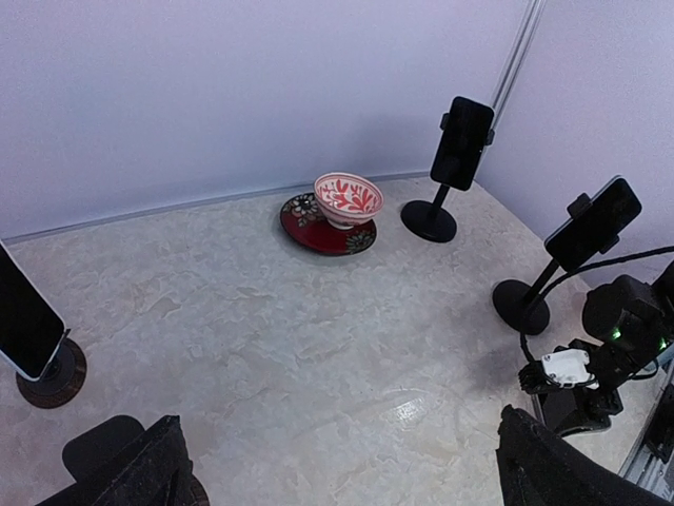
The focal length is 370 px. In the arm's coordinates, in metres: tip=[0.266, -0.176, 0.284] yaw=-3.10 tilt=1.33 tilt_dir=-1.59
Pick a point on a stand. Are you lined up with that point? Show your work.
Stand: at (61, 382)
Spot straight below the gripper: below the picture
Gap right in the picture ≈ -0.245 m
Gap up in the picture ≈ 0.109 m
Picture right, in the arm's axes = (cos(yaw), sin(yaw)) = (cos(-3.10), sin(-3.10)) = (-0.999, -0.042)
Picture up, in the arm's axes = (-sin(yaw), cos(yaw)) = (0.042, -0.999)
Move = gap right · picture right + gap up · picture up = -0.245 · (-0.999, -0.042) + 0.109 · (0.042, -0.999) = (0.249, -0.099) m
Target = tip + move = (0.266, -0.176) + (0.249, -0.099) = (0.515, -0.275) m
Distance to move = √(0.249² + (-0.099)²) = 0.268 m
Lined up (within 0.02 m)? 0.268 ≥ 0.02, so no
